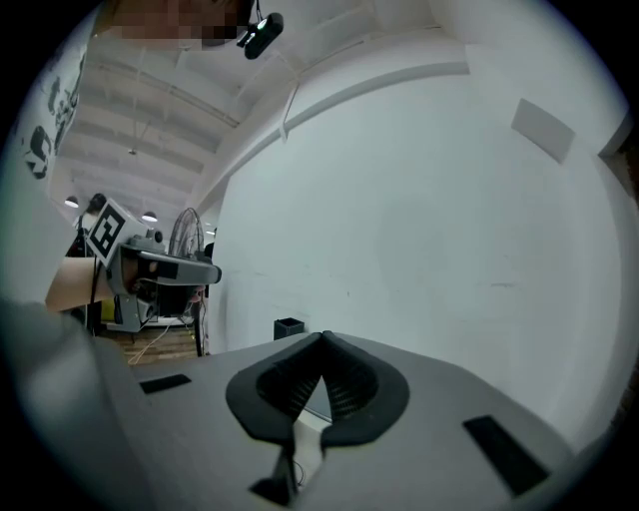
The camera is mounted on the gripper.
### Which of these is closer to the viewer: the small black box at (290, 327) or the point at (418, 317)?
the point at (418, 317)

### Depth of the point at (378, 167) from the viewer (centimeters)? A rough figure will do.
54 cm

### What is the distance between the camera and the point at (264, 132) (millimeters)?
1168 mm

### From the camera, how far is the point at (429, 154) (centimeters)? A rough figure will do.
43 cm

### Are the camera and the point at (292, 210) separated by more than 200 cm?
nope

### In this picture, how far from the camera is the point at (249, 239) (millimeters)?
1016 mm

